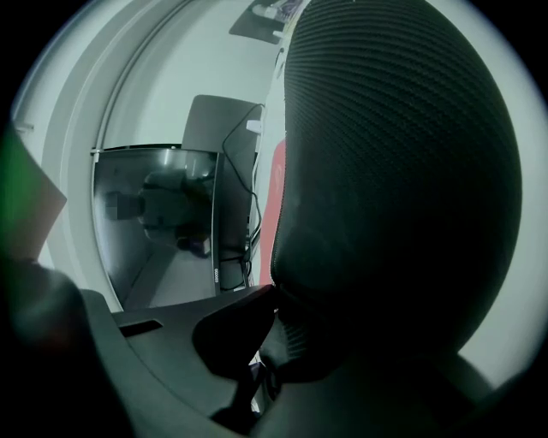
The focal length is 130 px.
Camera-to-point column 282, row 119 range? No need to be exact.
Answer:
~9 inches
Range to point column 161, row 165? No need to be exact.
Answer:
~9 inches
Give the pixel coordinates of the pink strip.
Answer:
column 276, row 198
